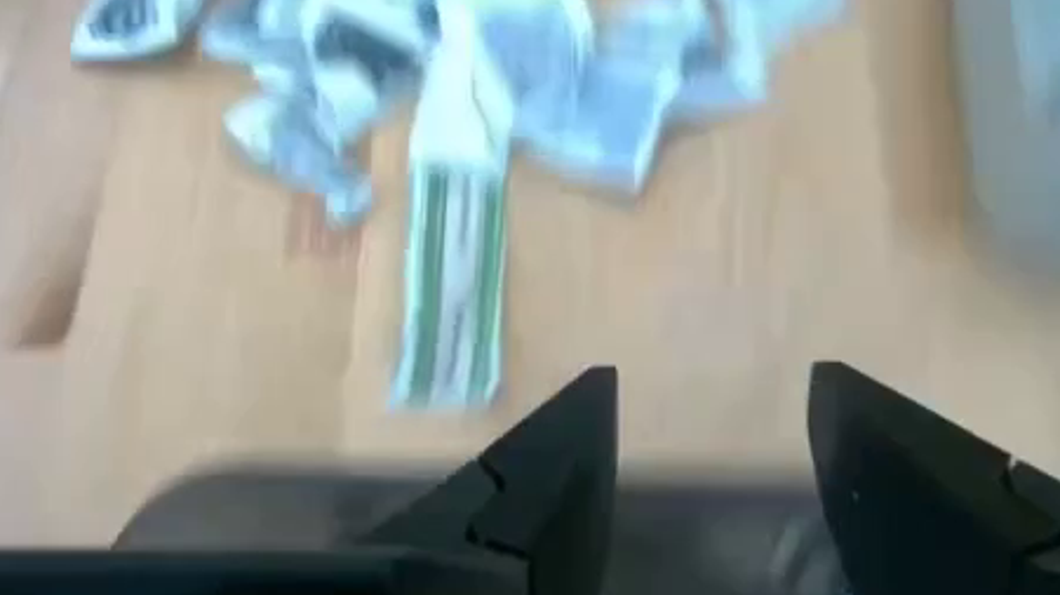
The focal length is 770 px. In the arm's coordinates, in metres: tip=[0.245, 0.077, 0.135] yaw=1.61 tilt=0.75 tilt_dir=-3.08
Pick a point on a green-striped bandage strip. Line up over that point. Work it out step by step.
Green-striped bandage strip: pixel (454, 257)
Spot straight below the gripper: (683, 492)
Offset right in the image ≈ -0.076 m
Offset up in the image ≈ 0.076 m
Image right, in the arm's axes = (cos(yaw), sin(yaw)) = (cos(1.61), sin(1.61)) = (-0.039, 0.999)
Image up, in the arm's axes = (-sin(yaw), cos(yaw)) = (-0.999, -0.039)
Move = offset right × image right + offset up × image up = -0.076 × (-0.039, 0.999) + 0.076 × (-0.999, -0.039) = (-0.073, -0.079) m
Target = tip + move = (0.245, 0.077) + (-0.073, -0.079) = (0.172, -0.002) m
Distance to move = √((-0.073)² + (-0.079)²) = 0.108 m
Lined up to begin with (within 0.02 m)? 0.108 ≥ 0.02, so no
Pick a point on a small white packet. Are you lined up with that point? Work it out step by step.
Small white packet: pixel (135, 24)
Spot straight below the gripper: (683, 492)
Offset right in the image ≈ -0.203 m
Offset up in the image ≈ 0.166 m
Image right, in the arm's axes = (cos(yaw), sin(yaw)) = (cos(1.61), sin(1.61)) = (-0.039, 0.999)
Image up, in the arm's axes = (-sin(yaw), cos(yaw)) = (-0.999, -0.039)
Move = offset right × image right + offset up × image up = -0.203 × (-0.039, 0.999) + 0.166 × (-0.999, -0.039) = (-0.158, -0.209) m
Target = tip + move = (0.245, 0.077) + (-0.158, -0.209) = (0.087, -0.132) m
Distance to move = √((-0.158)² + (-0.209)²) = 0.262 m
Lined up (within 0.02 m)? 0.262 ≥ 0.02, so no
